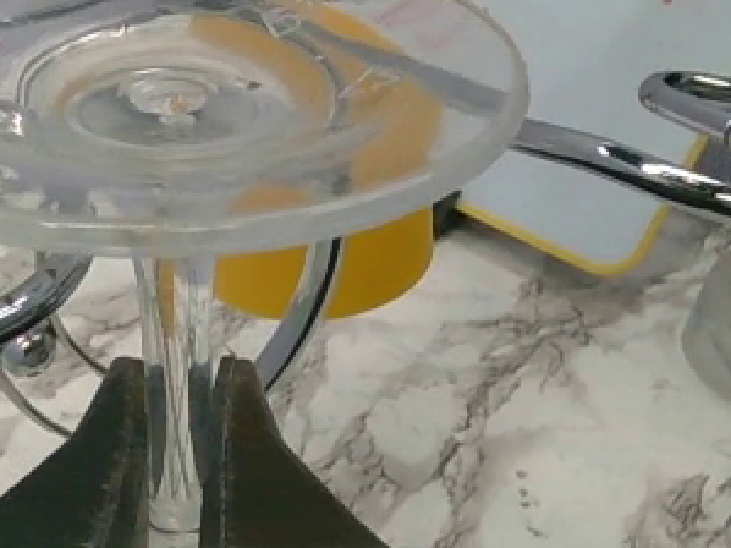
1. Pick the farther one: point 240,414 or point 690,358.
Point 690,358.
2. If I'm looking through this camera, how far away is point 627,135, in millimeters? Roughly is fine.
625 millimeters.
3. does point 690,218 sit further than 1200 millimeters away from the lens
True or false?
False.
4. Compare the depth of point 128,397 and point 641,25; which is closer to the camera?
Point 128,397.
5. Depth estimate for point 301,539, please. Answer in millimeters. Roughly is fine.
81 millimeters.
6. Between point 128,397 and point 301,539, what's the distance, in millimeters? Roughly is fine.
49 millimeters.
